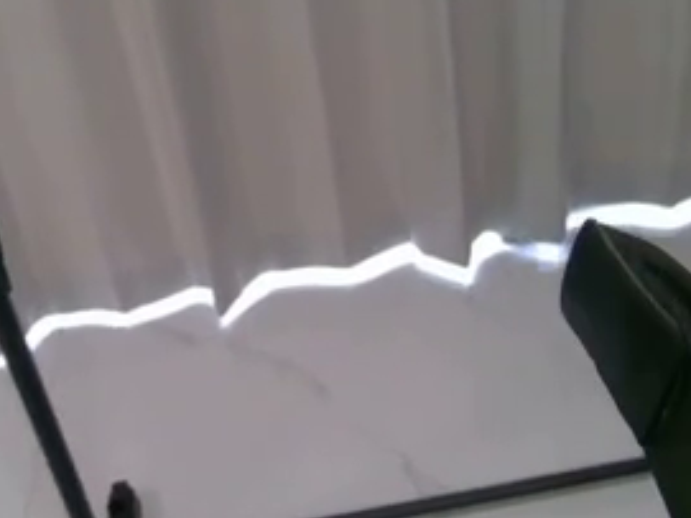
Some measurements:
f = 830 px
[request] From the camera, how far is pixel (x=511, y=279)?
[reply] 148.7 cm
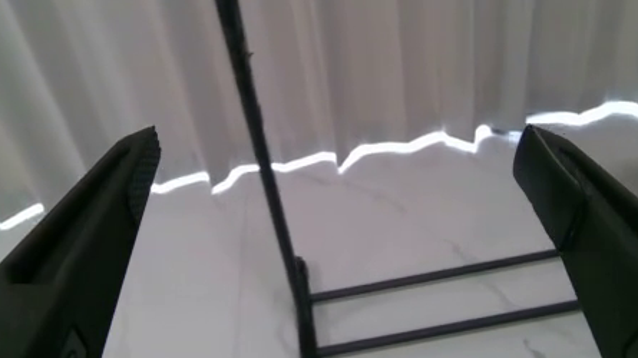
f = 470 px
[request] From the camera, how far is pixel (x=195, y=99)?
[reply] 137.6 cm
